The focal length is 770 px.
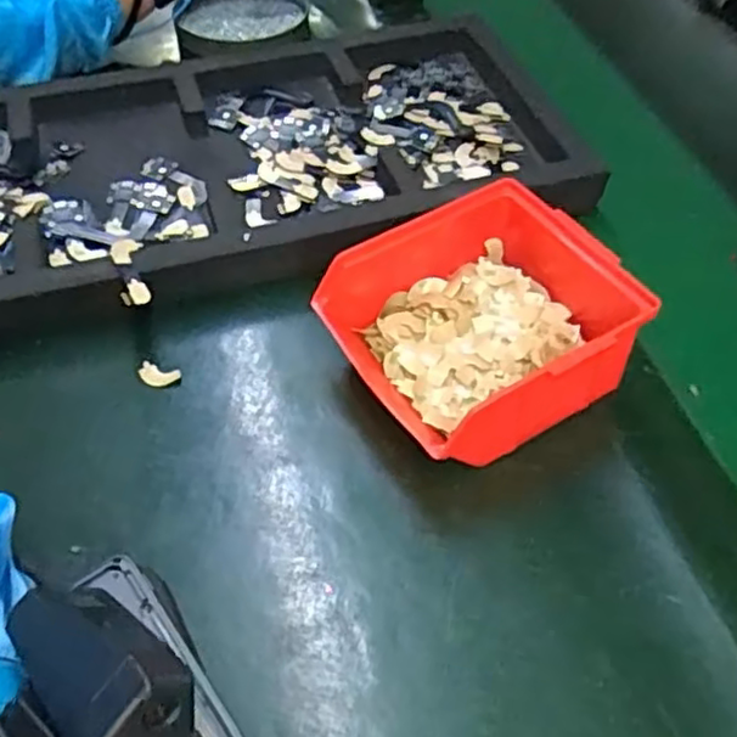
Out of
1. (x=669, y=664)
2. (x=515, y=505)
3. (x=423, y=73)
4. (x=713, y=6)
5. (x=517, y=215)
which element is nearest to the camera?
(x=669, y=664)

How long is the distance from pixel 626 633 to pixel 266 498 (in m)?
0.176

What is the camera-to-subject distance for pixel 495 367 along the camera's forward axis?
407mm

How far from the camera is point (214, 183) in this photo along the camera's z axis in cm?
51.4

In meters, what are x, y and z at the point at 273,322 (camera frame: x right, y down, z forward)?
(-0.055, -0.027, 0.450)

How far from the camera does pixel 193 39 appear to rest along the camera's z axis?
2.097 feet

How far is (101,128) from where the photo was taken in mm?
553

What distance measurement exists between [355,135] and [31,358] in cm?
26.5

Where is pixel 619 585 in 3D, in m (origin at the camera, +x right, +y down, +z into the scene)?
(0.115, 0.099, 0.353)

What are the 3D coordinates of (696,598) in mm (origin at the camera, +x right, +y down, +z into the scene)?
(147, 104, 348)

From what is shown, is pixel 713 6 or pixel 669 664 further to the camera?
pixel 713 6

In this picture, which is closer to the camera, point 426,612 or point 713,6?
point 426,612

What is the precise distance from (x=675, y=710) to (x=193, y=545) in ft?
0.724

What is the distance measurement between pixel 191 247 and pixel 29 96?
20.7cm

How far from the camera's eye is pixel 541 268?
0.445 meters

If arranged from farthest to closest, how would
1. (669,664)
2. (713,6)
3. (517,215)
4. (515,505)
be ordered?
(713,6)
(517,215)
(515,505)
(669,664)

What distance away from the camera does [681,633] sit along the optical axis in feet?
1.108

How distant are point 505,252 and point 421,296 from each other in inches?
2.57

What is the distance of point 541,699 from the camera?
0.322m

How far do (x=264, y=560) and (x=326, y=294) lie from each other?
14.3 cm

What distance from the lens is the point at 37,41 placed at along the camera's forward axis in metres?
0.572

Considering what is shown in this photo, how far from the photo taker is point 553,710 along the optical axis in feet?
1.045
